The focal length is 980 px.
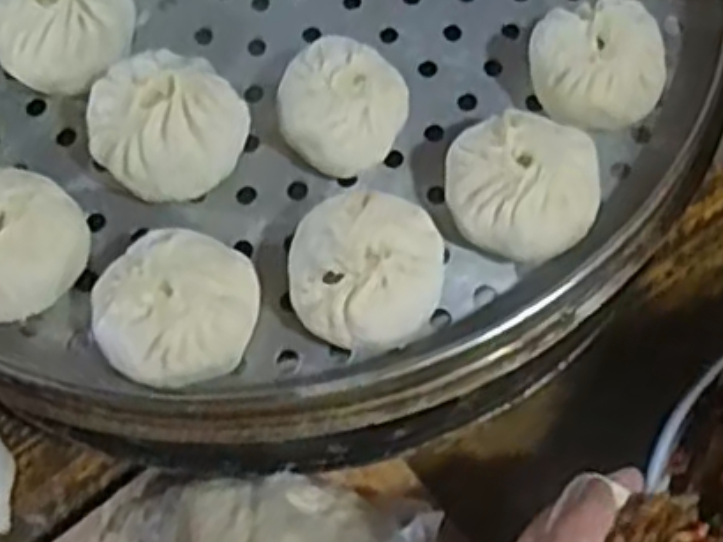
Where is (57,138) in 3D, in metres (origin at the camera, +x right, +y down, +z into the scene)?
(-0.148, -0.066, 0.486)

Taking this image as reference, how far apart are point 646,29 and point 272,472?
282mm

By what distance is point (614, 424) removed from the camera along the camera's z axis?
580 mm

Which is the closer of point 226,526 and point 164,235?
point 164,235

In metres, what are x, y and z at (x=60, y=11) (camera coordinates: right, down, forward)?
(-0.139, -0.121, 0.455)

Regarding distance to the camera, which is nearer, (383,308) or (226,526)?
(383,308)

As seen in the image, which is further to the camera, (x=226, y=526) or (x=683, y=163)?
(x=226, y=526)

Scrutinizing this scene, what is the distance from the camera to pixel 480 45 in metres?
0.491

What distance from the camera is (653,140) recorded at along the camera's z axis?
1.543 feet

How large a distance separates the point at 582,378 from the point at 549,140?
0.637 ft

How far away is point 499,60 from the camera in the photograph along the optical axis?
486 millimetres

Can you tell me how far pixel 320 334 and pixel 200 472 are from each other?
14.4 cm

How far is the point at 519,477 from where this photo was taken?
0.569 meters

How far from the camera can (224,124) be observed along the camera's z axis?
1.450 ft

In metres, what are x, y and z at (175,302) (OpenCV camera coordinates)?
(-0.075, 0.012, 0.409)

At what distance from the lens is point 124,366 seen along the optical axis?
1.364ft

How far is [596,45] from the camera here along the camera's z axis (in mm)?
441

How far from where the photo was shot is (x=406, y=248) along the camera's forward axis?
16.24 inches

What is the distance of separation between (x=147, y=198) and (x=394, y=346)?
0.432 feet

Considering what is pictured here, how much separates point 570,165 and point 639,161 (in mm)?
61

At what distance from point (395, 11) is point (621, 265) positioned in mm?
177
